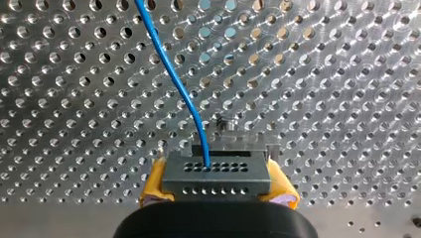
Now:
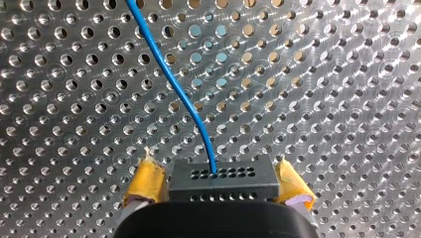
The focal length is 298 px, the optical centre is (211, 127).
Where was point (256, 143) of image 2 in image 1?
[261, 119]
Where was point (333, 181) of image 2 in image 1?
[334, 158]
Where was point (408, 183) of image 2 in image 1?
[407, 162]
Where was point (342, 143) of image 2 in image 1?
[345, 121]
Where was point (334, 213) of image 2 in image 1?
[333, 189]
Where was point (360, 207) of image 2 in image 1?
[359, 183]
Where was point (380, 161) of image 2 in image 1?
[381, 139]
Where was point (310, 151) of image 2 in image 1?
[313, 128]
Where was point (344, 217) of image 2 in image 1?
[342, 193]
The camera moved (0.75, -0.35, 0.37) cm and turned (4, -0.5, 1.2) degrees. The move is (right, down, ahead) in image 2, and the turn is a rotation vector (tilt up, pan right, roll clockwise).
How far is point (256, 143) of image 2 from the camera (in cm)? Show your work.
Same point in image 1: (261, 119)
Lens distortion: small
Without the rotation = (261, 119) rotated by (-4, 0.5, -1.2) degrees = (264, 139)
Shift in x = 264 - 256 = 8 px, too small to triangulate
Estimated depth ≈ 26.2 cm
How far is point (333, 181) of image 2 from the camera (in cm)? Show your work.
Same point in image 1: (334, 158)
Lens distortion: small
Without the rotation = (334, 158) rotated by (-4, 0.5, -1.2) degrees = (339, 177)
Shift in x = 339 - 333 = 6 px, too small to triangulate
Estimated depth ≈ 27.8 cm
